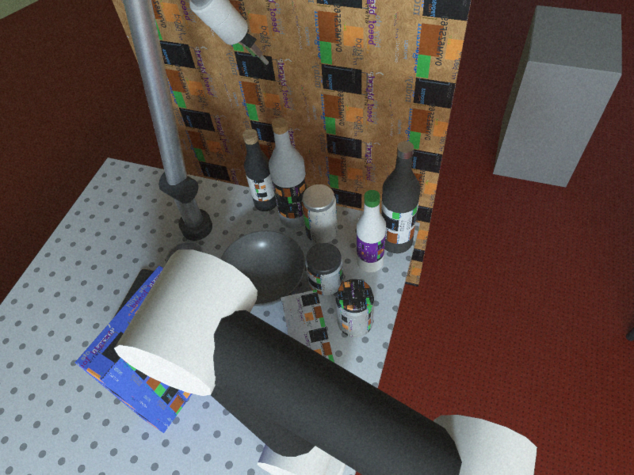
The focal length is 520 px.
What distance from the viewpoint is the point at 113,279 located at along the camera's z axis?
46.99 inches

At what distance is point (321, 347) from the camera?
988 millimetres

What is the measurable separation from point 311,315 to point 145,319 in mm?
540

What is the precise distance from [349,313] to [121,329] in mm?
408

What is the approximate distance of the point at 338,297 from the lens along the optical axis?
0.989 m

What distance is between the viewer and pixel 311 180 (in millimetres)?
1661

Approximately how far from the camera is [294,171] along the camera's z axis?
108.8 centimetres

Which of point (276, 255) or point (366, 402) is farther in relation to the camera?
point (276, 255)

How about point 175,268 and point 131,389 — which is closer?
point 175,268

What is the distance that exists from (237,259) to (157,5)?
2.201 feet

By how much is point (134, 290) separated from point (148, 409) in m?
0.338

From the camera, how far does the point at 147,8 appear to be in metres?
0.835

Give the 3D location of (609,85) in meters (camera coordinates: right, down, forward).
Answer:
(0.998, -0.520, 1.776)

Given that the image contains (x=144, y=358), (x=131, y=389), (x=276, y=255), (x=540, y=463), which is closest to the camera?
(x=144, y=358)

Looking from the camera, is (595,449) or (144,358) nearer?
(144,358)

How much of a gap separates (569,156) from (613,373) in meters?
0.842

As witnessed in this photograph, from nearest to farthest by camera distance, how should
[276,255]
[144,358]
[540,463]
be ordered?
[144,358] < [276,255] < [540,463]

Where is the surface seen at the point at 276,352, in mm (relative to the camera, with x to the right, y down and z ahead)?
(-41, 116, 526)

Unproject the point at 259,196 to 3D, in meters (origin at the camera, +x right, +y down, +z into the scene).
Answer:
(-0.136, -0.096, 1.231)

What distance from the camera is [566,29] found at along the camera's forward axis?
188.6cm

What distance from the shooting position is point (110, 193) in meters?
1.346

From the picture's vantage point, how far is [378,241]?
1065mm

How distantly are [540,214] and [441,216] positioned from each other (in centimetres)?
40.0
